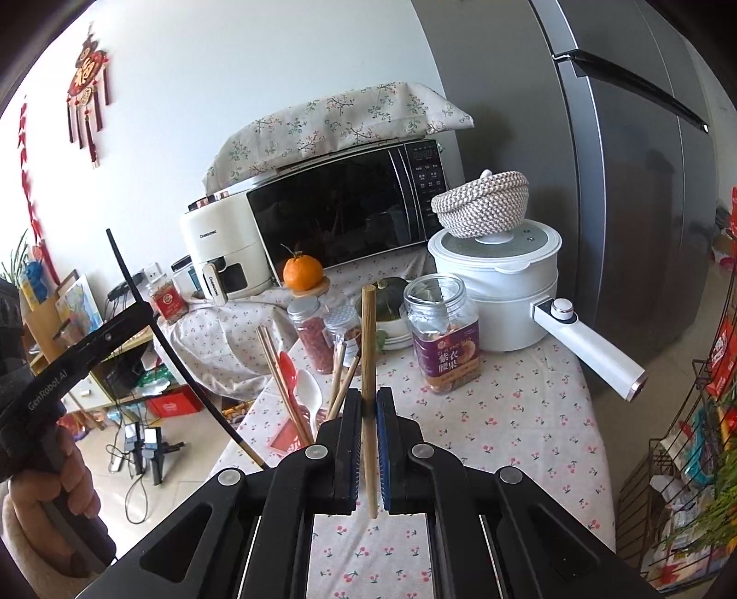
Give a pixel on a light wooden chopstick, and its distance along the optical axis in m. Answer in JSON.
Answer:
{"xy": [369, 369], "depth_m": 0.121}

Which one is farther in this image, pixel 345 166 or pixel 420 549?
pixel 345 166

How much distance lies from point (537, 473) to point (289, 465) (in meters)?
0.34

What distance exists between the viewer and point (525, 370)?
40.7cm

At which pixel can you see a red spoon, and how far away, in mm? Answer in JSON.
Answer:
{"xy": [289, 369], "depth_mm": 333}

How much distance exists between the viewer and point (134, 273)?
879 millimetres

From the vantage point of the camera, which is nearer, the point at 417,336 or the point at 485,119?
the point at 417,336

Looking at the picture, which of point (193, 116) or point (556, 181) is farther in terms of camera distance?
point (193, 116)

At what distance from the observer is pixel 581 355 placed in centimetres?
29.5

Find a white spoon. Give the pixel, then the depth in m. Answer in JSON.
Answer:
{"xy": [309, 396], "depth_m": 0.333}

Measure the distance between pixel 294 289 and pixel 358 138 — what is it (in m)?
0.34

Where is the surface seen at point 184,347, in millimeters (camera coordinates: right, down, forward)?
(-554, 70, 715)

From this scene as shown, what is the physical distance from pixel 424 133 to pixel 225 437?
3.542ft

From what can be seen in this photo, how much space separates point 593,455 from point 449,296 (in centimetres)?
29.6

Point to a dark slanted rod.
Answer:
(174, 355)

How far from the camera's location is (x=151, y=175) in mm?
703

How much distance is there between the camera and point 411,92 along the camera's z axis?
1.456 ft

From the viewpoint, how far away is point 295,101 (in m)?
0.68

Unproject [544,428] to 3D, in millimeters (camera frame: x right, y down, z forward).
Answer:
(238, 142, 316)

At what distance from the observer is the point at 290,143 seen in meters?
0.48

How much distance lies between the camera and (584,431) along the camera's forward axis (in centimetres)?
28.2
